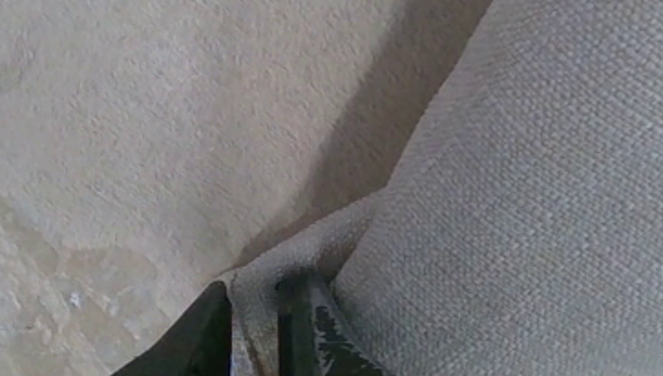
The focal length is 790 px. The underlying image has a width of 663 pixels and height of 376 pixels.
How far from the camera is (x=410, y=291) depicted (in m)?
0.128

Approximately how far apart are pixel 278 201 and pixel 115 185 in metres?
0.030

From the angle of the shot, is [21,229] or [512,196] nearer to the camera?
[512,196]

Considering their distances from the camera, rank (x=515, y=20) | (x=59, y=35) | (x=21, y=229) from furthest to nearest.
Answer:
(x=21, y=229), (x=59, y=35), (x=515, y=20)

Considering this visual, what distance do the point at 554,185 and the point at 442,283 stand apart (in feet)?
0.082

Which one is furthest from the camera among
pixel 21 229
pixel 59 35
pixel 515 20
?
pixel 21 229

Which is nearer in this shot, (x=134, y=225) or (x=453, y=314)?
(x=453, y=314)

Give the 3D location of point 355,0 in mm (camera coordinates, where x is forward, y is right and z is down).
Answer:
(126, 4, -30)

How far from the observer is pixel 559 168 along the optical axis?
0.360ft

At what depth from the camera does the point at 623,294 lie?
11.8 cm

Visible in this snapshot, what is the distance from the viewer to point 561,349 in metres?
0.125

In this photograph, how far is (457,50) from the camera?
130mm

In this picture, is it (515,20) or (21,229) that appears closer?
(515,20)

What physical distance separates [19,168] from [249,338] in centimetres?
5.6

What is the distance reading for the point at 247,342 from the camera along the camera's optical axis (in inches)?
6.30

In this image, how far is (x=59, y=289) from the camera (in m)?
0.158

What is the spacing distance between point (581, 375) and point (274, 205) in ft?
0.198

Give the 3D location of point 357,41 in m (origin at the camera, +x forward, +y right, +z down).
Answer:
(0.130, 0.004, -0.024)

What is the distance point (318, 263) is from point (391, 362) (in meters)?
0.024

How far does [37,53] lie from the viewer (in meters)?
0.133

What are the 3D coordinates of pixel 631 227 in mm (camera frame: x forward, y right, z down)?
(112, 42, 5)

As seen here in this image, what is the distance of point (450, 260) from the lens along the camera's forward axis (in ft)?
0.403

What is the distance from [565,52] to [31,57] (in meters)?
0.088
